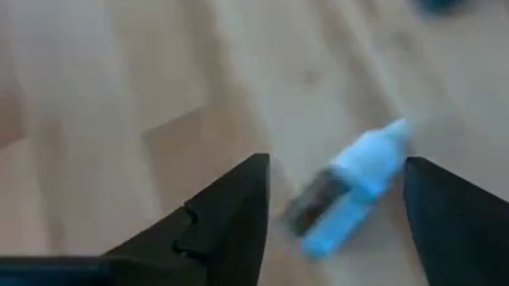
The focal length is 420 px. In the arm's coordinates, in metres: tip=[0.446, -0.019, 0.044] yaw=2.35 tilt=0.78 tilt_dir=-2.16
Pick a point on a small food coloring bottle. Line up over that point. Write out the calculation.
Small food coloring bottle: pixel (345, 189)
Spot straight below the gripper: (353, 191)
Gap right in the picture ≈ -0.002 m
Gap up in the picture ≈ 0.001 m
Picture right, in the arm's axes = (cos(yaw), sin(yaw)) = (cos(2.35), sin(2.35)) = (-0.703, 0.711)
Picture up, in the arm's axes = (-sin(yaw), cos(yaw)) = (-0.711, -0.703)
Move = gap right × picture right + gap up × picture up = -0.002 × (-0.703, 0.711) + 0.001 × (-0.711, -0.703) = (0.001, -0.002) m
Goal = tip + move = (0.446, -0.019) + (0.001, -0.002) = (0.447, -0.021) m
Distance to move = √(0.001² + (-0.002)²) = 0.002 m
Already lined up (within 0.02 m)? 0.002 < 0.02, so yes
